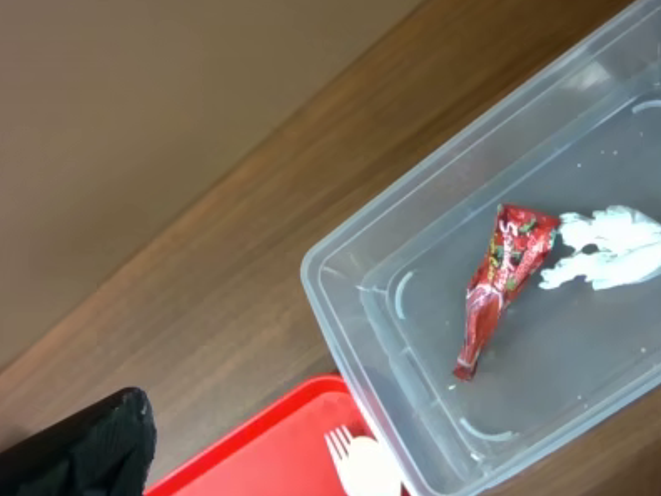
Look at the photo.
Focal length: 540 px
How far is the red wrapper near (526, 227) from where the fingertips are? A rough figure will do. -> about 0.32 m
Find: distance between gripper tips and the white tissue. A rough figure will do. -> about 0.31 m
